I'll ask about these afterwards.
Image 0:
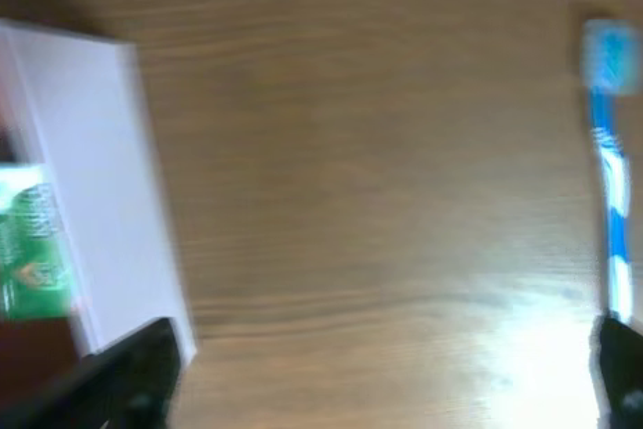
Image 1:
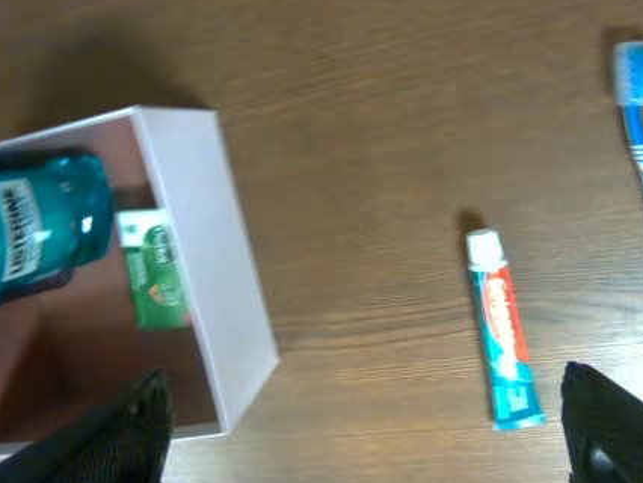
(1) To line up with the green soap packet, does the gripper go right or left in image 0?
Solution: Left.
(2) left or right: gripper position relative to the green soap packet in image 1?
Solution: Right.
